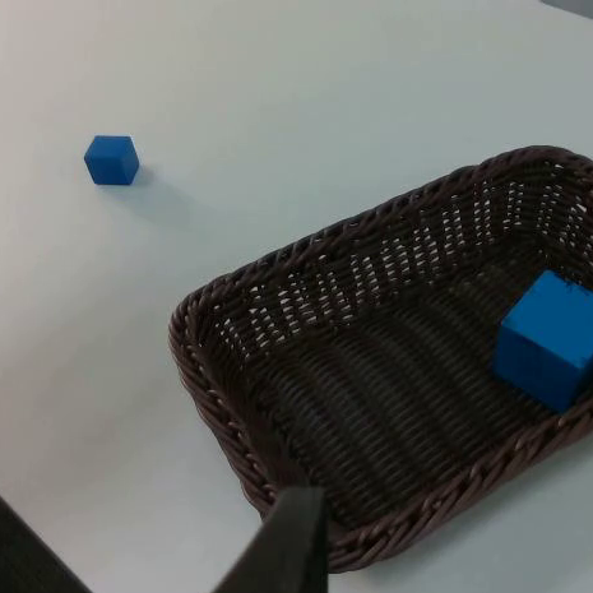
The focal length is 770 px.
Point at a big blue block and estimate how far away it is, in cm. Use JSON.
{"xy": [556, 334], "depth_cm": 42.5}
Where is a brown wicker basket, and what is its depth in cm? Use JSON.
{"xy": [332, 357], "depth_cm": 48.8}
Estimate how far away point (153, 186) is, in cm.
62.7
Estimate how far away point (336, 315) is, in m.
0.496
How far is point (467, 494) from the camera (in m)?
0.371
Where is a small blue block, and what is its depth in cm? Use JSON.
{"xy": [111, 158], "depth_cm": 60.9}
